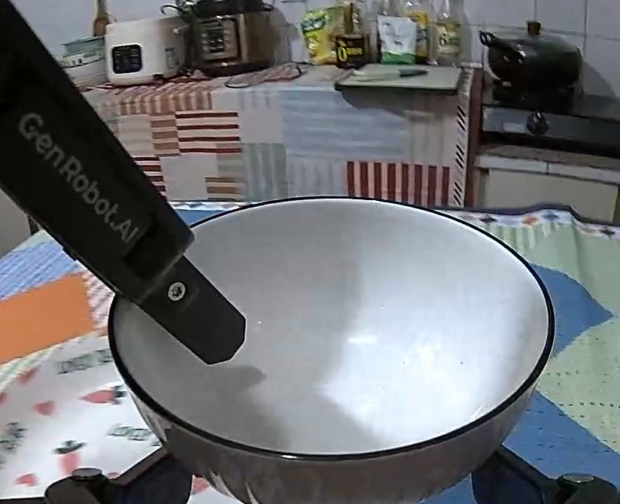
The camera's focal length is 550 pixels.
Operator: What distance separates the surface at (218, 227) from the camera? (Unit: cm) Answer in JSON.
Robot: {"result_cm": 18}
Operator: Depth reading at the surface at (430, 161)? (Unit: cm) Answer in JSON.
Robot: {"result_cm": 129}
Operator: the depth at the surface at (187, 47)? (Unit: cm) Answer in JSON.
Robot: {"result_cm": 169}
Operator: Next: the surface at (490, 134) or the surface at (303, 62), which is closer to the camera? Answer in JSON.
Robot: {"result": "surface at (490, 134)"}
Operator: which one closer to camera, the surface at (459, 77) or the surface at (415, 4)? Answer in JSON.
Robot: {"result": "surface at (459, 77)"}
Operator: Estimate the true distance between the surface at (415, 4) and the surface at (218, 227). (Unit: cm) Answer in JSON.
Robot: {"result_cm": 157}
